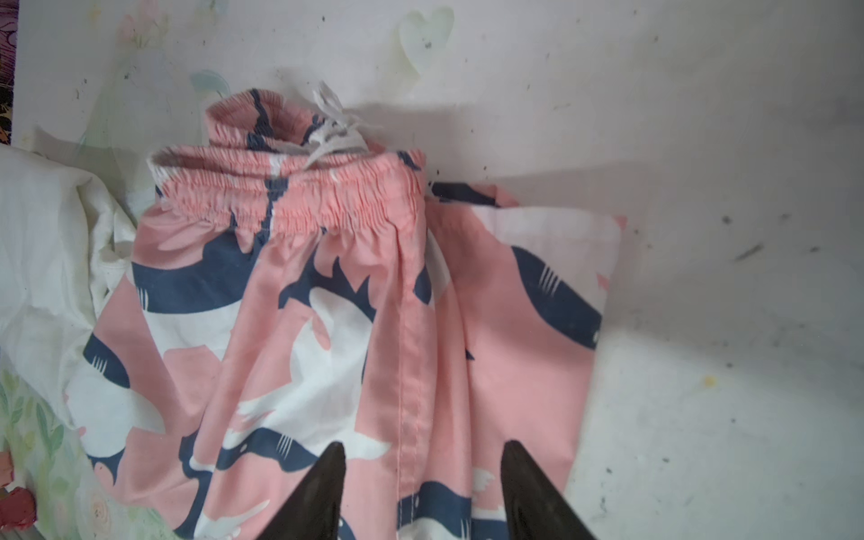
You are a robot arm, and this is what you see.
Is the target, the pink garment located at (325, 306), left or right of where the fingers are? left
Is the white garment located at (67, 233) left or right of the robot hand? left
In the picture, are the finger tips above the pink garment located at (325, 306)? no
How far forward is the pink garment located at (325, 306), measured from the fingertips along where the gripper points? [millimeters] 52
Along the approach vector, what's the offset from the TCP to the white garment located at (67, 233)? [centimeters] 20.3
